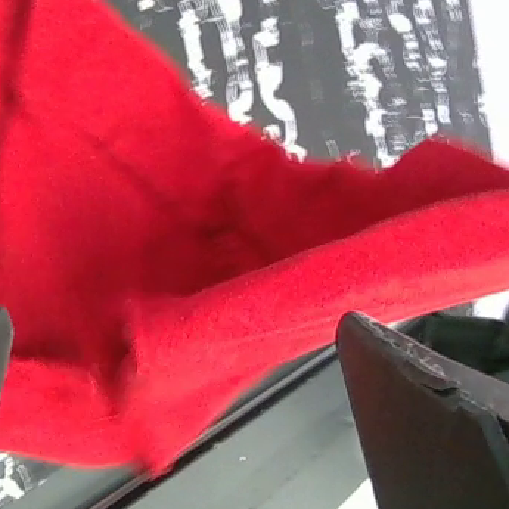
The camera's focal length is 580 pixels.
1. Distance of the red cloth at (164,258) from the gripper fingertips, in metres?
0.207 metres.
